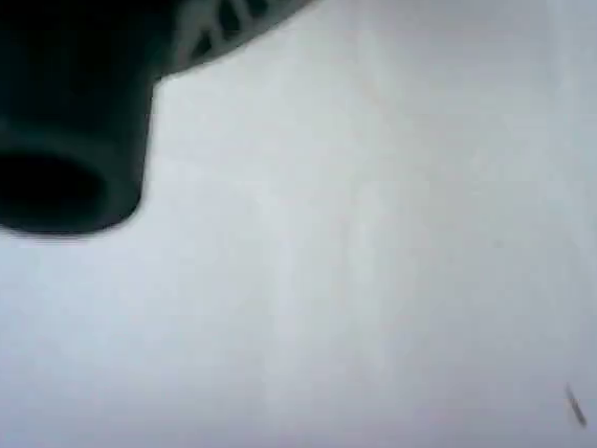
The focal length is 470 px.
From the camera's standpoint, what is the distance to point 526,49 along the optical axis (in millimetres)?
120

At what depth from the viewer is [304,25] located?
110 millimetres

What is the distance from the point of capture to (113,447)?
7.8 cm

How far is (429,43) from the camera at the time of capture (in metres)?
0.115

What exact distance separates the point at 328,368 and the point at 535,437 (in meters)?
0.042

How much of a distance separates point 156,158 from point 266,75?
0.031m

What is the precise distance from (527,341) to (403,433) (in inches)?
1.27

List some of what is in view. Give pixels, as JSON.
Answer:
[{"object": "black sleeve", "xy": [62, 166]}]

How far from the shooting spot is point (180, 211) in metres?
0.092

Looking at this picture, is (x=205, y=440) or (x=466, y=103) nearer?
(x=205, y=440)

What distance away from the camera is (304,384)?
0.086 meters

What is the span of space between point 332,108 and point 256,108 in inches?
0.67

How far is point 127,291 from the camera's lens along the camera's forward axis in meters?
0.086

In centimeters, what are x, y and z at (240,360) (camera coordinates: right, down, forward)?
(-1.0, 2.4, 8.5)

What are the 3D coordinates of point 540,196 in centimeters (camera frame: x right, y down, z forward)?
(5.6, -0.6, 10.7)

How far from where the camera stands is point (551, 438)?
8.9cm
